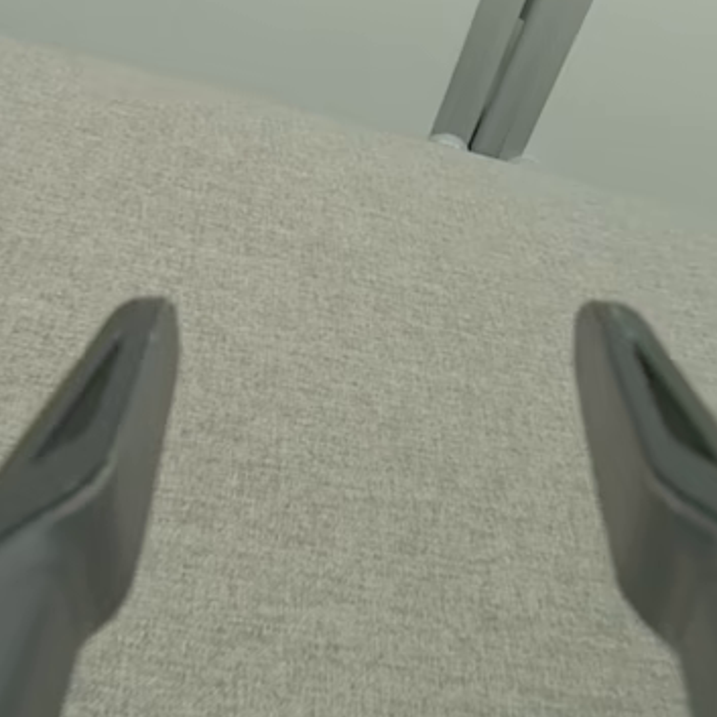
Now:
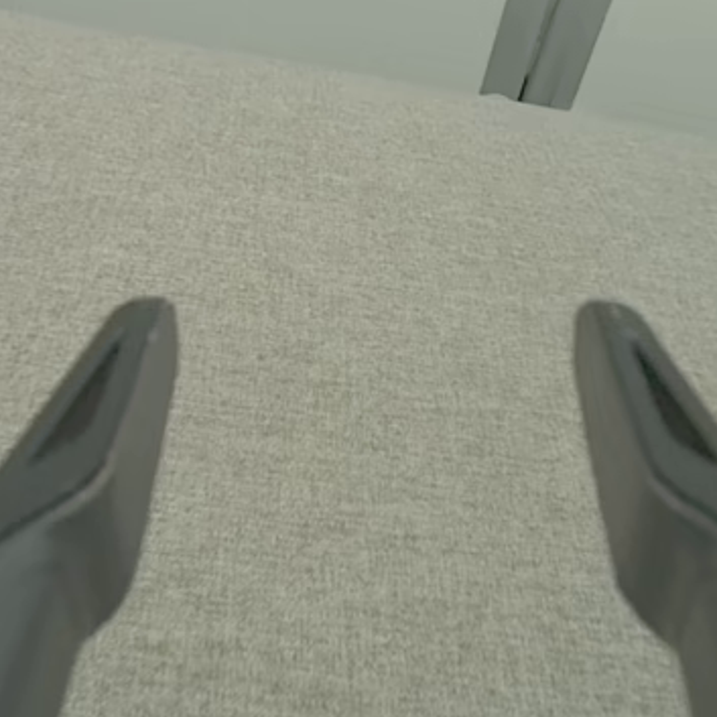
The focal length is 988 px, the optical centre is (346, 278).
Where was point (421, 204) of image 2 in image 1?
[367, 264]
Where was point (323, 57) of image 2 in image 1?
[277, 83]
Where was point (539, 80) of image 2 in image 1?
[490, 125]
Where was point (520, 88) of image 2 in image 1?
[471, 132]
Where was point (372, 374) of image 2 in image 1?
[303, 456]
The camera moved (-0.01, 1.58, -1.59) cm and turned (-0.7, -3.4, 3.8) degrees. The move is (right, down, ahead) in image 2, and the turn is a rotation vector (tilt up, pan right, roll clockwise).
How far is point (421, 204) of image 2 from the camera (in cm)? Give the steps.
In image 1: (367, 264)
Lens distortion: small
Corrected for the turn = (367, 264) rotated by (0.7, 3.4, -3.8) degrees = (424, 249)
Disparity in y = 249 - 204 = 45 px
Pixels from centre = 249 - 278 = -29 px
Depth = (focal length × move down - pixels from centre × move ahead) / disparity = (988 × 1.58 - (-29) × (-1.59)) / 45 = (1561.04 - 46.11) / 45 = 1514.93 / 45 = 33.7 cm
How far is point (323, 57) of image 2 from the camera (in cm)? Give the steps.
In image 1: (277, 83)
Lens distortion: small
Corrected for the turn = (277, 83) rotated by (0.7, 3.4, -3.8) degrees = (322, 74)
Disparity in y = 74 - 57 = 17 px
Pixels from centre = 74 - 278 = -204 px
Depth = (focal length × move down - pixels from centre × move ahead) / disparity = (988 × 1.58 - (-204) × (-1.59)) / 17 = (1561.04 - 324.36) / 17 = 1236.68 / 17 = 72.7 cm
